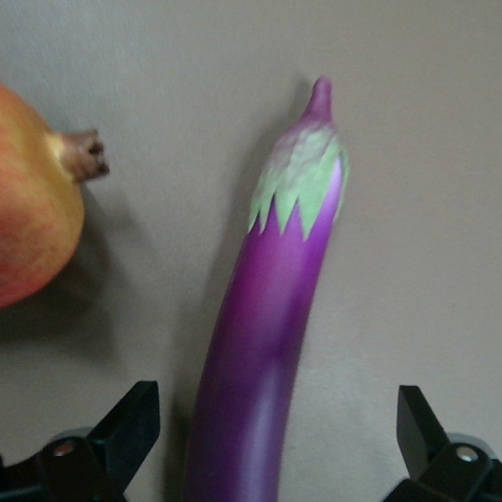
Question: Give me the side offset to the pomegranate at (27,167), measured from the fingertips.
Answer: Left 6.5 cm.

